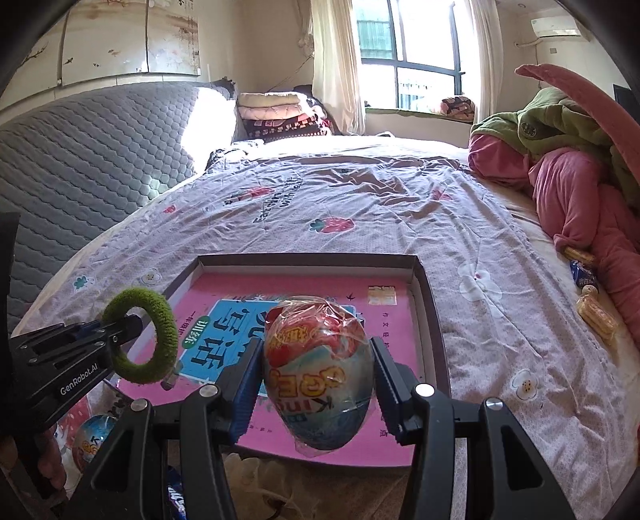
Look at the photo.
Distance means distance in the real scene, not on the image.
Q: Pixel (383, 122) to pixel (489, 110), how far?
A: approx. 126.6 centimetres
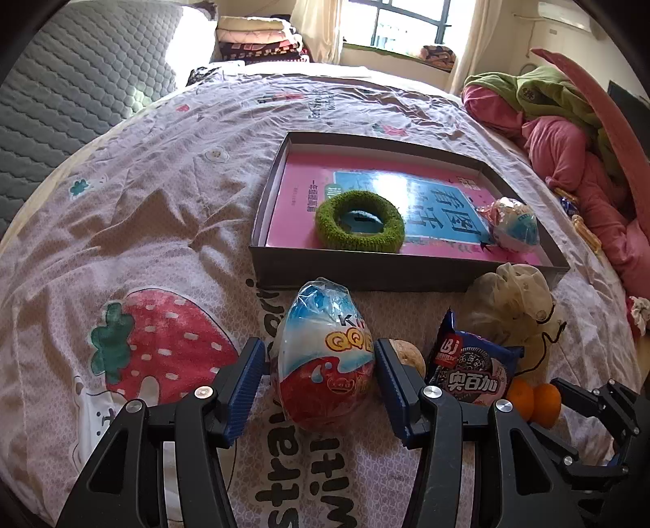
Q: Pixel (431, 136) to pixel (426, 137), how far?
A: approx. 1.9 centimetres
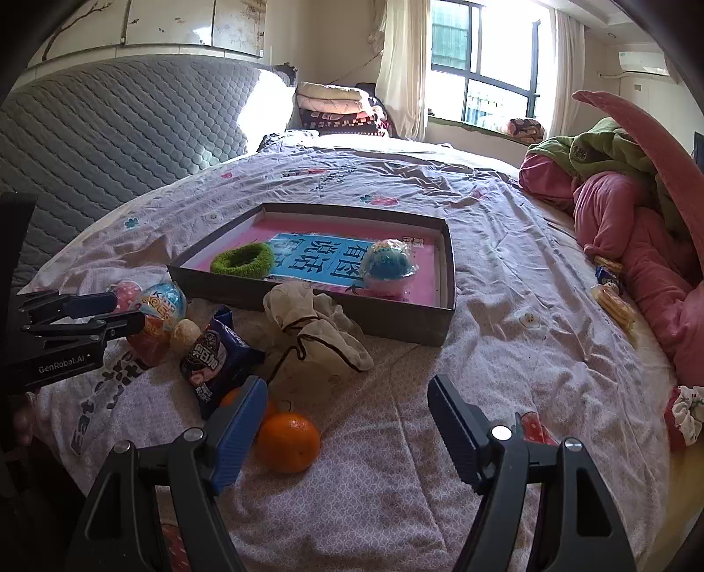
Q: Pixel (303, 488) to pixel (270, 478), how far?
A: approx. 2.1 centimetres
